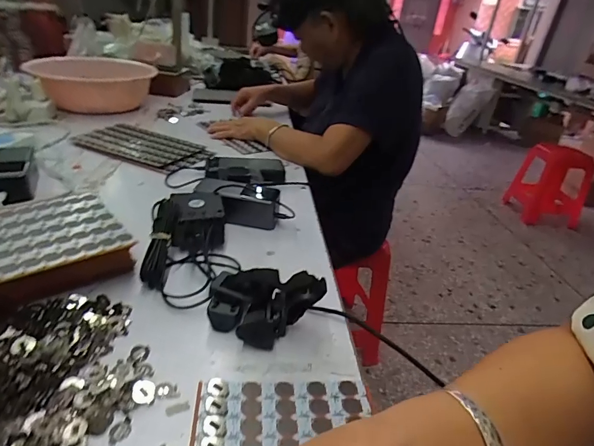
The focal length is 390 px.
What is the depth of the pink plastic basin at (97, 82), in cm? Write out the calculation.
Endpoints: (20, 69), (158, 69)
Real size ≈ 41.6 cm
Size in pixels = 158 − 20 = 138 px
Depth = focal length × real size ÷ size in pixels = 390 × 41.6 ÷ 138 = 117.6 cm
